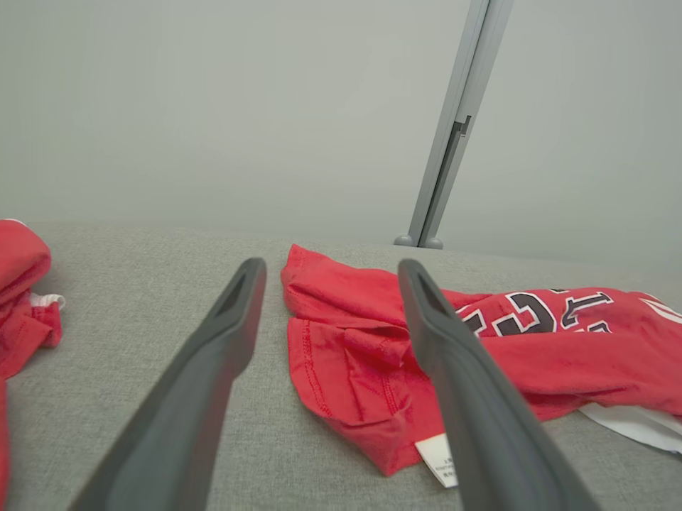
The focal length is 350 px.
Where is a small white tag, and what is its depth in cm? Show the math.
Location: (433, 448)
Endpoints: (430, 438), (445, 486)
Size in the image = sqrt((445 - 430)**2 + (486 - 438)**2) = 50 px
True size ~ 2.8 cm
Distance from the camera = focal length * true size / size in the image = 350 * 2.8 / 50 = 19.6 cm
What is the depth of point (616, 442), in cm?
22.7
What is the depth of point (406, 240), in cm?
76.6
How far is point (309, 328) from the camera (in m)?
0.261
